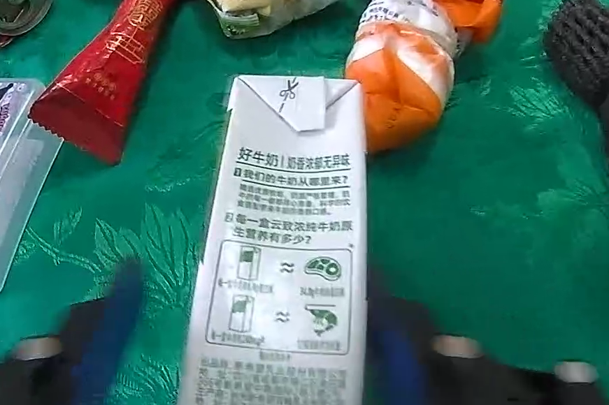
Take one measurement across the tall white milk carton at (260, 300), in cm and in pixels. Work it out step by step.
Actual span ≈ 3.7 cm
Edge pixels: (194, 290), (366, 316)
Apparent span = √((366 − 194)² + (316 − 290)²) = 174 px
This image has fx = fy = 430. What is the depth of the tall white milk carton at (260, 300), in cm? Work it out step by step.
Distance from the camera = focal length × actual span / apparent span = 430 × 3.7 / 174 = 9.1 cm
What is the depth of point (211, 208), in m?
0.10
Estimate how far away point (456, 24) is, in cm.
16.8
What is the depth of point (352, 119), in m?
0.11
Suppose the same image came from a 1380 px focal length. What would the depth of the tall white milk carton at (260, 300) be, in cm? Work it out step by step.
Distance from the camera = focal length × actual span / apparent span = 1380 × 3.7 / 174 = 29.3 cm
